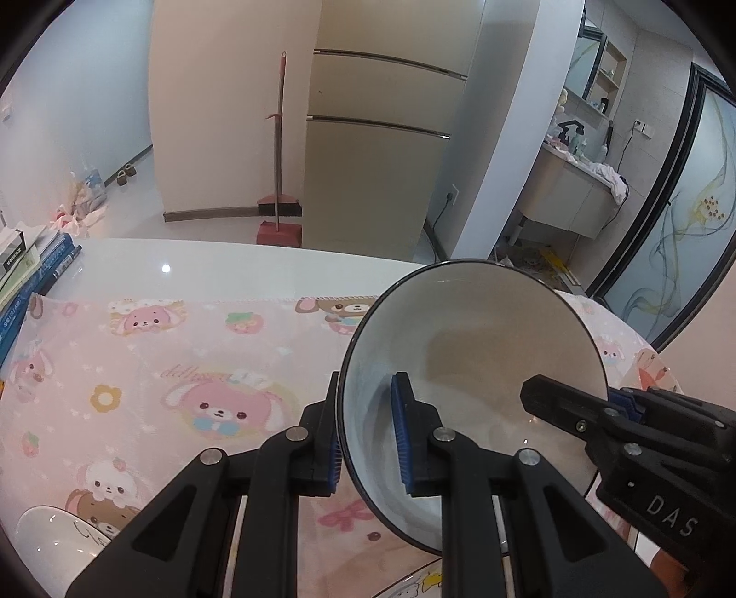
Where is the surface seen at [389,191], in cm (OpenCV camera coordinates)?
(8.9, -45.2, 103.9)

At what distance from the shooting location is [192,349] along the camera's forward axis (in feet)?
0.596

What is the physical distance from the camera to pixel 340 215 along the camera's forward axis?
3.614 ft

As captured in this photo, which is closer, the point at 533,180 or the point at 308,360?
the point at 308,360

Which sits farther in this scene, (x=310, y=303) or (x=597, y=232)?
(x=597, y=232)

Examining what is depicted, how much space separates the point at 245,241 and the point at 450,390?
1.475 metres

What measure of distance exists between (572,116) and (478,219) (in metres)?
1.117

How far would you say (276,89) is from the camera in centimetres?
91.2

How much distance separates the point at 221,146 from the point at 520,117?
4.713 ft

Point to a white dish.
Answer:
(51,538)

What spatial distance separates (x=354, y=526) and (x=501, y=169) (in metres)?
1.345

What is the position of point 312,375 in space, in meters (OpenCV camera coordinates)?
(-0.037, 0.047, 0.189)

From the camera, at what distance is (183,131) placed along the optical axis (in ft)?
3.397

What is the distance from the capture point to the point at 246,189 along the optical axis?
4.523 feet

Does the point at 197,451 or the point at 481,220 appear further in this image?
the point at 481,220

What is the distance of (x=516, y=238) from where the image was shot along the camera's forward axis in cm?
179.3

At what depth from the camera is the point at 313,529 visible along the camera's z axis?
0.393 ft

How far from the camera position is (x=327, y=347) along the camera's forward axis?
8.14 inches
